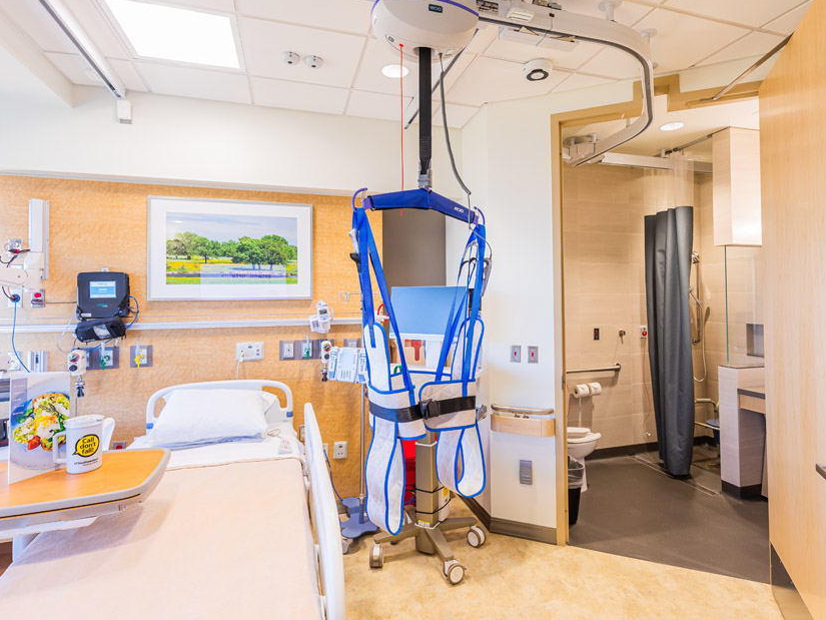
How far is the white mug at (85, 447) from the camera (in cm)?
136.7
